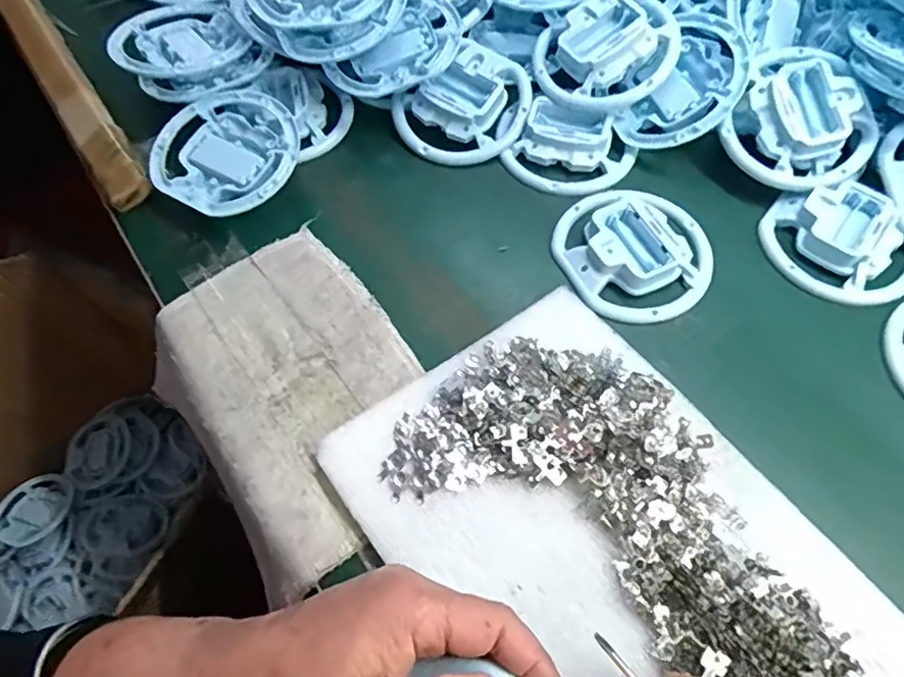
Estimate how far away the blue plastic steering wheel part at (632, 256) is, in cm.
38.9
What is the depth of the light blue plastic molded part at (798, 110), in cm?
40.3
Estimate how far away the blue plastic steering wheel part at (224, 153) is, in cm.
42.6
